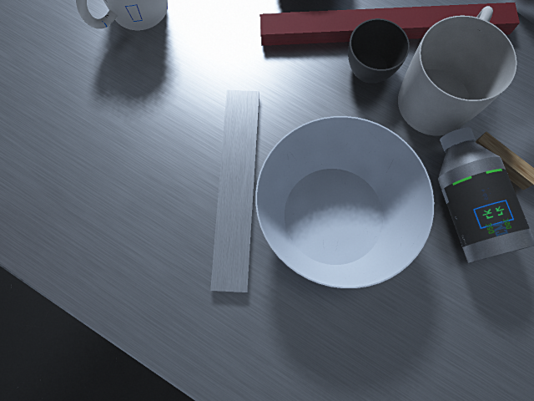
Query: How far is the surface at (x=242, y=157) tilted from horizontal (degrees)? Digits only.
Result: 0
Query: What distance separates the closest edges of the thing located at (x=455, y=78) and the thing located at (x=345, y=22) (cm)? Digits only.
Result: 1.5
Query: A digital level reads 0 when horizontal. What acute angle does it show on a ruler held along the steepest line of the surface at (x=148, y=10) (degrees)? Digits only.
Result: 87
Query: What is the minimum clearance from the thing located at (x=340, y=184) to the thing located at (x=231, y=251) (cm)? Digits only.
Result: 2.6
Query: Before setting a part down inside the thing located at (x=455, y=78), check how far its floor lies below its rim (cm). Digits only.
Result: 8.2
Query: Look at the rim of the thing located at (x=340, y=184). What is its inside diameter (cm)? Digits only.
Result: 14.9
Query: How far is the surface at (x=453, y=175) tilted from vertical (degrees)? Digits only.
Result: 33
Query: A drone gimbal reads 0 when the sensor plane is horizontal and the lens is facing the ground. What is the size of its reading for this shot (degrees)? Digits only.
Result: 15
